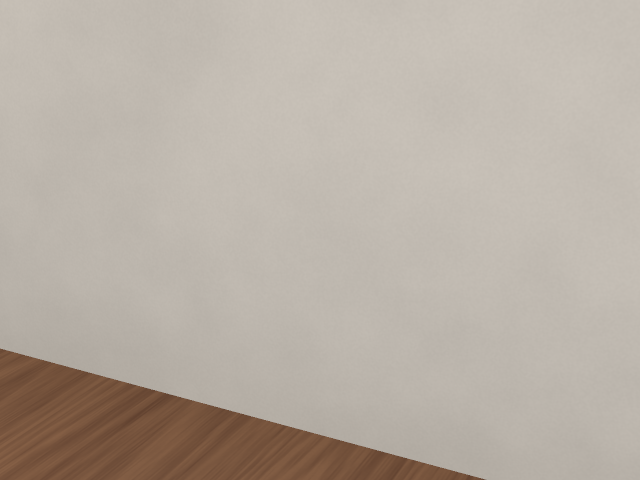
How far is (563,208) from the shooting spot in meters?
0.190

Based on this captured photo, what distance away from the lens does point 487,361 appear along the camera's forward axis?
212 mm

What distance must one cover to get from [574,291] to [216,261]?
10.1 centimetres

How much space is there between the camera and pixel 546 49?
179mm

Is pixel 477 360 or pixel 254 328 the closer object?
pixel 477 360

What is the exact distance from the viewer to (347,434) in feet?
0.786

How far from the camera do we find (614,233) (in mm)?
187

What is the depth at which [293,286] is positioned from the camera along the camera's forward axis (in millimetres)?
229

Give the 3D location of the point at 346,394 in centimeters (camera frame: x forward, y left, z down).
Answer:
(23.5, -0.8, 4.5)

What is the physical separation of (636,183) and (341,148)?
0.071 metres

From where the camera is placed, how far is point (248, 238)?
230 mm

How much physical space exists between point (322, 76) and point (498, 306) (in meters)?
0.073

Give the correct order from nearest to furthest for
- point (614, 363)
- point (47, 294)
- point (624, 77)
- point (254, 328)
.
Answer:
point (624, 77) → point (614, 363) → point (254, 328) → point (47, 294)

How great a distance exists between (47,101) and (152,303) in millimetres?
69

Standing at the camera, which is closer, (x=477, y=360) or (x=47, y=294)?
(x=477, y=360)

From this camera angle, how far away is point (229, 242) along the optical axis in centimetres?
23.3

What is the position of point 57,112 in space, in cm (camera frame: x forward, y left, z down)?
(24.3, 7.8, -3.8)

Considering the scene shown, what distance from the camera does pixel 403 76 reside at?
195mm

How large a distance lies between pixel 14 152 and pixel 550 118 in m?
0.165

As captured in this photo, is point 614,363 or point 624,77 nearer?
point 624,77

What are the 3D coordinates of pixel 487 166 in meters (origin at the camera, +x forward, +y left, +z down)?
(0.194, -0.040, -0.018)

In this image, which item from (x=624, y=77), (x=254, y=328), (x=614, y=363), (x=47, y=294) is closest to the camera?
(x=624, y=77)

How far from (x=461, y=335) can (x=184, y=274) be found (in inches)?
3.35
